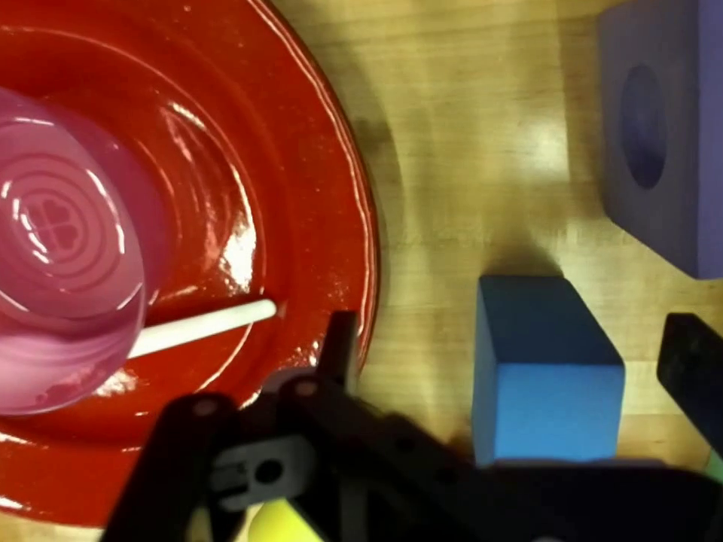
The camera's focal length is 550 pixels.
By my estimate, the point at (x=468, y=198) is 8.5 inches from the camera.
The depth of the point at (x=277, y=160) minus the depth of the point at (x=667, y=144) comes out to 2.4 inches.
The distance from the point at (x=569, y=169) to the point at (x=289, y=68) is 4.3 inches.
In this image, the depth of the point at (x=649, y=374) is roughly 9.0 inches.
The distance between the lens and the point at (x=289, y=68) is 7.5 inches.
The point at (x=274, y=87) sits 7.7 inches from the camera.
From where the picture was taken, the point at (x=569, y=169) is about 8.1 inches away.
